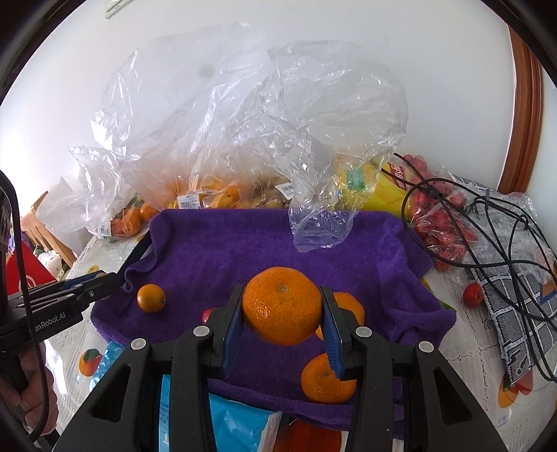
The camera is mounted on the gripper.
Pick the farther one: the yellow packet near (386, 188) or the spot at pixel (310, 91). Of the pair the yellow packet near (386, 188) and the spot at pixel (310, 91), the one farther out is the yellow packet near (386, 188).
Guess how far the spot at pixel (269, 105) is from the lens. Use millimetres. The camera sees the spot at pixel (269, 105) at a depth of 110 mm.
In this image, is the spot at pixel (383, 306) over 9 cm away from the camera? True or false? true
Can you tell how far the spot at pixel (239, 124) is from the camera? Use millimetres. The z-distance from the camera to the spot at pixel (239, 124) is 196 mm.
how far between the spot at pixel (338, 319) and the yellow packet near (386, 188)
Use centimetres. As the crow flies, the spot at pixel (338, 319) to the yellow packet near (386, 188) is 22.9 cm.
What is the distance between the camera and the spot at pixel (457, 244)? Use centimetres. From the lens, the spot at pixel (457, 244) is about 18.0 cm away.
